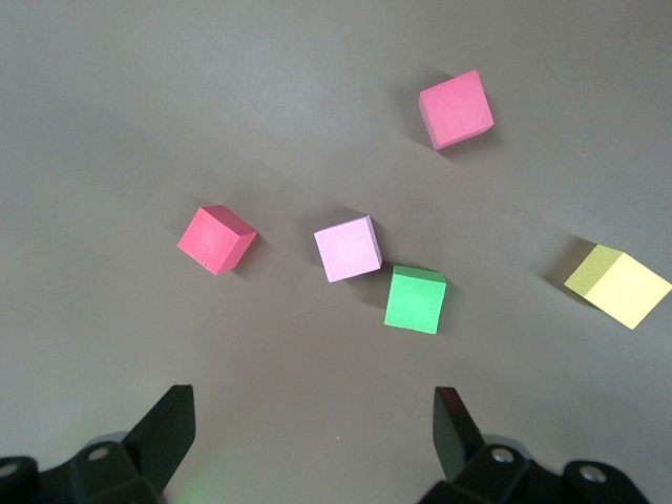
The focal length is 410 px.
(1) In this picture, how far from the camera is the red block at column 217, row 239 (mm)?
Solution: Estimated at 490 mm.
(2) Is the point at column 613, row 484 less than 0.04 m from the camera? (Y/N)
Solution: N.
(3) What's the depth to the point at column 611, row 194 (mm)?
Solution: It's 466 mm away.
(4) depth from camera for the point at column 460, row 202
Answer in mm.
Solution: Roughly 495 mm from the viewpoint.
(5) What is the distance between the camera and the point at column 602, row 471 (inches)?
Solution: Close to 3.7 in.
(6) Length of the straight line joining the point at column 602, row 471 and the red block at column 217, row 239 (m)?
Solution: That's roughly 0.452 m.
